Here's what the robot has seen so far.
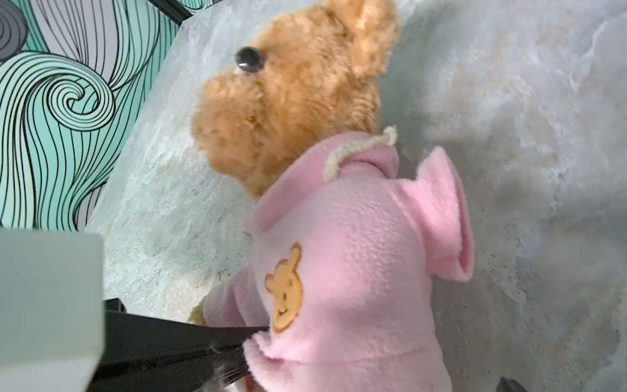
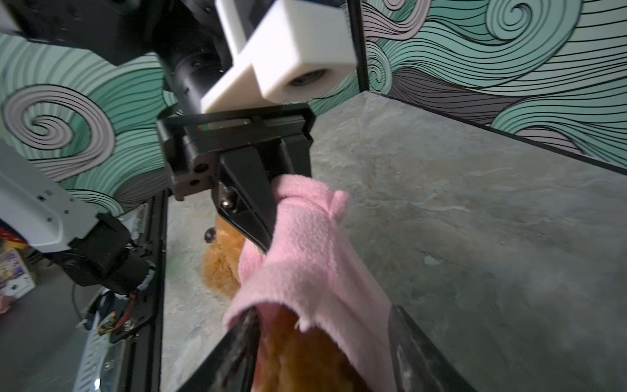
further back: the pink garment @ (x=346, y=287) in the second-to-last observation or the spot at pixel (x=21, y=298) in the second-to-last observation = the pink garment @ (x=346, y=287) in the second-to-last observation
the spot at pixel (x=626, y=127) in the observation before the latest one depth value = 6.1 inches
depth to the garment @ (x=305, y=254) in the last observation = 3.8 inches
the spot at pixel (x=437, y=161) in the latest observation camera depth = 17.8 inches
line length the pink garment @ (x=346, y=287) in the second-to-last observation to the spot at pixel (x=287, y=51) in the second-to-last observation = 5.2 inches
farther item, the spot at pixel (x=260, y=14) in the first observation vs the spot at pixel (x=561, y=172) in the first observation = the spot at pixel (x=260, y=14) in the first observation
